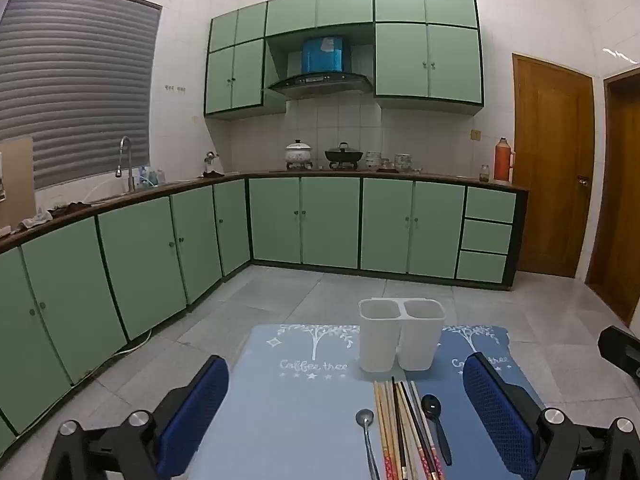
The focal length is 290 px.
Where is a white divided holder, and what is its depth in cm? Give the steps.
Position in the image: (410, 325)
Edge pixels: (359, 335), (440, 335)
Size in the image = 440 - 359 = 81 px
Real size: about 14.6 cm
Depth = focal length * real size / size in the image = 290 * 14.6 / 81 = 52.3 cm
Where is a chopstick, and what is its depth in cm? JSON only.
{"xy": [381, 419], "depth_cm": 41.8}
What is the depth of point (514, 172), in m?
2.143
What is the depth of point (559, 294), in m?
1.958
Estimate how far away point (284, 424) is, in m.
0.405
